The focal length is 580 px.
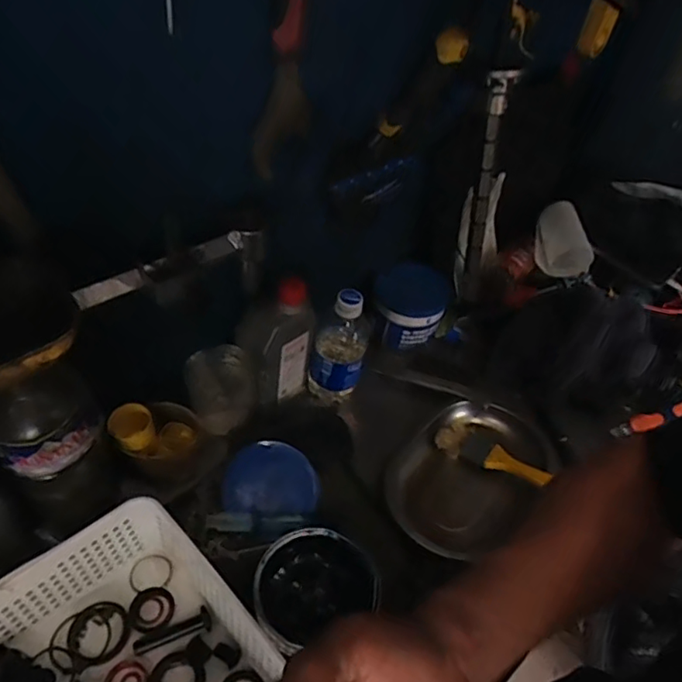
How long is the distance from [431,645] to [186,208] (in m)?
0.368

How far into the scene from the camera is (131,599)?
0.520 m

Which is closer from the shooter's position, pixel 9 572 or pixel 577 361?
pixel 9 572

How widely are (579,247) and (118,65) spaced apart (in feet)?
2.059

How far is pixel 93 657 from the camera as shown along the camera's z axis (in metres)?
0.487

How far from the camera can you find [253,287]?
578mm

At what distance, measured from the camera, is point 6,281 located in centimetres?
38.1

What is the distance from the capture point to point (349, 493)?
2.080 ft

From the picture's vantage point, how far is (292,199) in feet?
1.886

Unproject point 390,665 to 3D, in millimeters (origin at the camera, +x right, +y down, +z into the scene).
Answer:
(23, 152, 270)

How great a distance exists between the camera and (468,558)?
0.587 m

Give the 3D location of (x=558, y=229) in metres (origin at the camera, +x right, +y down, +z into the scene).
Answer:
(0.308, -0.159, 0.817)

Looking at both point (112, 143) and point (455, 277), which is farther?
point (455, 277)

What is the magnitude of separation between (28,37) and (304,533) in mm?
421

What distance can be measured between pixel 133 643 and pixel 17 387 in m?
0.248

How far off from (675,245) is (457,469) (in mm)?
476

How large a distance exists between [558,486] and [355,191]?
386 mm

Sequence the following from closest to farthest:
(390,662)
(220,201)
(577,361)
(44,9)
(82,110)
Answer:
1. (390,662)
2. (44,9)
3. (82,110)
4. (220,201)
5. (577,361)

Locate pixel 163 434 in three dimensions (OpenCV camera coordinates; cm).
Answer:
(-18.2, 9.6, 59.0)

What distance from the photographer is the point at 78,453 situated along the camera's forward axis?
0.439 metres

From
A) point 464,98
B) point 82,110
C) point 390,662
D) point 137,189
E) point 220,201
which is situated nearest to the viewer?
point 390,662

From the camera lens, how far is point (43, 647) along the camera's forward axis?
1.606 feet

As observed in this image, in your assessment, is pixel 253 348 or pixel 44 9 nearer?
pixel 44 9
